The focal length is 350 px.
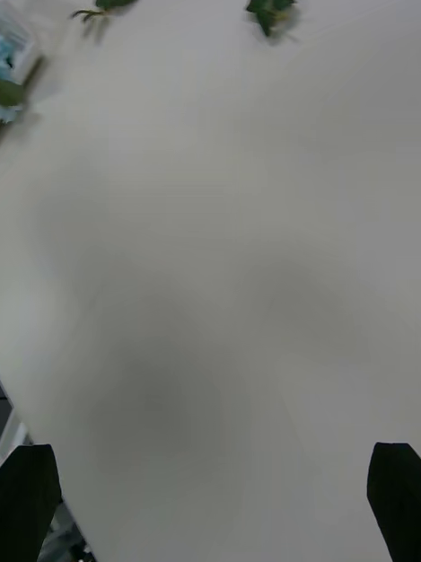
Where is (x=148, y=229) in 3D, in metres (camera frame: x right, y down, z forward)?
(-0.080, -0.067, 0.457)

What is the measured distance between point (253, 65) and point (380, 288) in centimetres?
31.9

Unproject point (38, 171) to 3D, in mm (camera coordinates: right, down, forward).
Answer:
(-310, -198, 625)

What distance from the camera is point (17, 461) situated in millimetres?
91

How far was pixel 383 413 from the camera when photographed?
0.28 metres

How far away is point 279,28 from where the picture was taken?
43.0cm

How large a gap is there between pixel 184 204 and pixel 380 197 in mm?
221

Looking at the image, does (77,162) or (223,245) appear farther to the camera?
(77,162)

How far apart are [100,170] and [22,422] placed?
38.5cm

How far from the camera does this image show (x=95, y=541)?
1.263 ft

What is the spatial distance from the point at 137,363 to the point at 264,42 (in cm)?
42.4

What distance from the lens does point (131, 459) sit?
0.39m

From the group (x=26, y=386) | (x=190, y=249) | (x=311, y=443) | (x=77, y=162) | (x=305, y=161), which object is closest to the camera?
(x=311, y=443)

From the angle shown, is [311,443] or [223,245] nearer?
[311,443]

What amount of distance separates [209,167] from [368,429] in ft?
1.07

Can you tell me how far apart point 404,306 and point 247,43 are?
14.96 inches

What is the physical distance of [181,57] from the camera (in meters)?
0.51

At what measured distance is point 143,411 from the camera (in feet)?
1.30

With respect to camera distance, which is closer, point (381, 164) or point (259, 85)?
point (381, 164)

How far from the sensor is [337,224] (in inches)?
13.33

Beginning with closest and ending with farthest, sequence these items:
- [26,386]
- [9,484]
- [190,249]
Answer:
[9,484], [190,249], [26,386]

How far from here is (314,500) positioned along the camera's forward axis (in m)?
0.29

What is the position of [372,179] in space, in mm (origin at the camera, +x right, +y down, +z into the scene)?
(153, -96, 332)
